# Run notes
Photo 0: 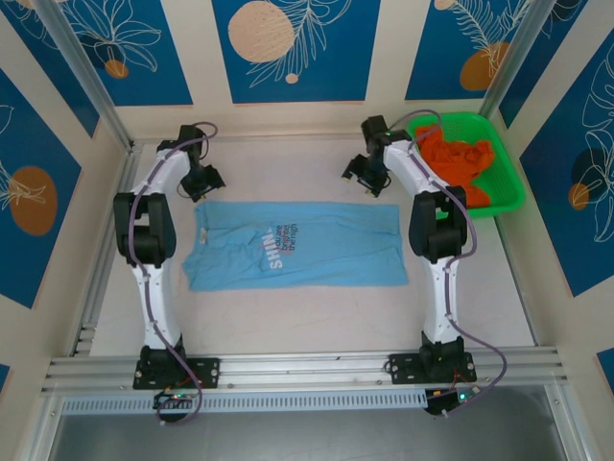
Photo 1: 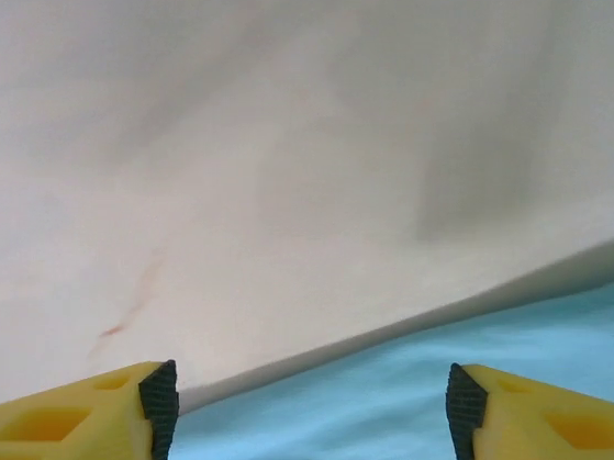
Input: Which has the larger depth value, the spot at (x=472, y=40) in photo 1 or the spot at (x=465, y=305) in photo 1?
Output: Of the spot at (x=472, y=40) in photo 1 and the spot at (x=465, y=305) in photo 1, the more distant from the viewpoint is the spot at (x=465, y=305) in photo 1.
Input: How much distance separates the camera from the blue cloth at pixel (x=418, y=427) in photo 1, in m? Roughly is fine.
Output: The blue cloth at pixel (x=418, y=427) in photo 1 lies at roughly 0.14 metres from the camera.
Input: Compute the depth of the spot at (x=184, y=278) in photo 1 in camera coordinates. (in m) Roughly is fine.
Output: From where the picture was taken, the spot at (x=184, y=278) in photo 1 is about 0.14 metres away.
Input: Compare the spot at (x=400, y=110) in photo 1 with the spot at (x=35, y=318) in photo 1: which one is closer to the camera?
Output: Looking at the spot at (x=400, y=110) in photo 1 and the spot at (x=35, y=318) in photo 1, the camera sits closer to the spot at (x=400, y=110) in photo 1.
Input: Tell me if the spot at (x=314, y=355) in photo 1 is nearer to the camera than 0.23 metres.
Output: Yes.
